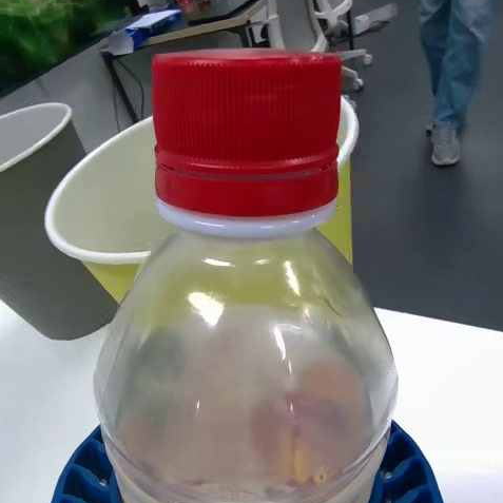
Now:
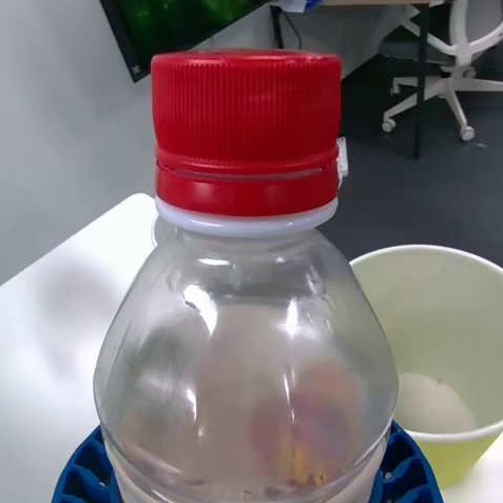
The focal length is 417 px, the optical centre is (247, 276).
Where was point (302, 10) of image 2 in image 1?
[131, 51]
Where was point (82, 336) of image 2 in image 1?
out of view
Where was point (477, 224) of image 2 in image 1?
hidden
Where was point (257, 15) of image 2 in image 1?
[90, 64]
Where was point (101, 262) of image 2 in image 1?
out of view
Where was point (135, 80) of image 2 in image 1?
out of view
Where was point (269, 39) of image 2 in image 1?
[109, 86]
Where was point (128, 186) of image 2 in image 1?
out of view
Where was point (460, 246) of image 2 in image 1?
hidden
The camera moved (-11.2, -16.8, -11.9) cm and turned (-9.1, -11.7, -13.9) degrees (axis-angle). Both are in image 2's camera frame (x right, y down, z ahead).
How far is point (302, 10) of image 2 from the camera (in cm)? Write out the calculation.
Same point in image 1: (131, 51)
Lens distortion: too large to triangulate
Estimated depth: about 183.3 cm
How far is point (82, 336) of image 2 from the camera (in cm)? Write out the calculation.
Same point in image 1: out of view, so can't triangulate
Estimated depth: about 79.2 cm
